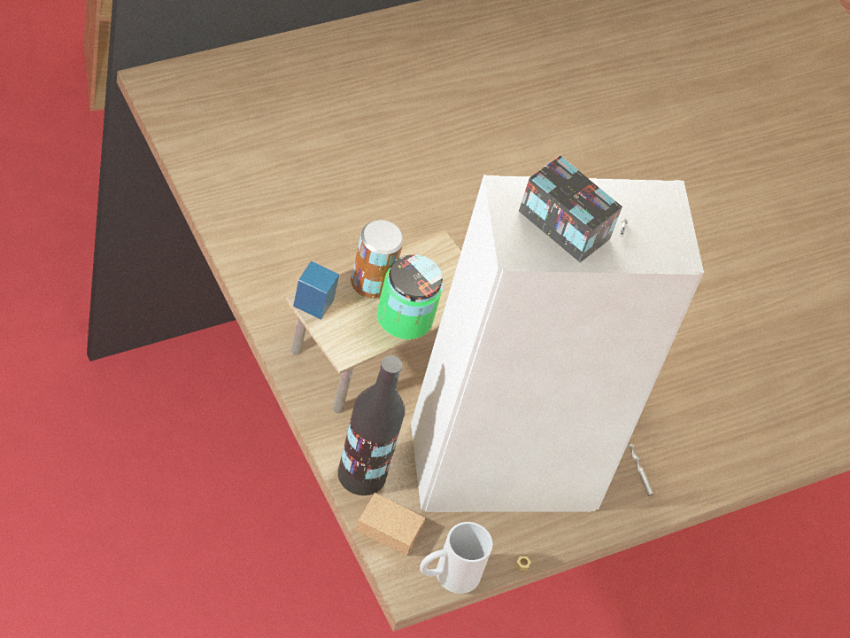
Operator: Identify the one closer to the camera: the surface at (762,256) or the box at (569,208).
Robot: The box at (569,208)
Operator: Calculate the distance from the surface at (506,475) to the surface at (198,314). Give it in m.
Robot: Approximately 1.38 m
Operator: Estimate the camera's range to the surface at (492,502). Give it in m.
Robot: Approximately 3.35 m
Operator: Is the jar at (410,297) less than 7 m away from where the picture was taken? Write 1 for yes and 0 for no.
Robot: 1
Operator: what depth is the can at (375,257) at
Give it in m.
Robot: Approximately 3.30 m
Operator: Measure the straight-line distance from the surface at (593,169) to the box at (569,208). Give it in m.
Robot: Approximately 0.99 m
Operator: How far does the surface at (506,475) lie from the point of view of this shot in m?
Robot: Approximately 3.28 m
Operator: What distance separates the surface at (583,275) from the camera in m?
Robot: Approximately 2.89 m
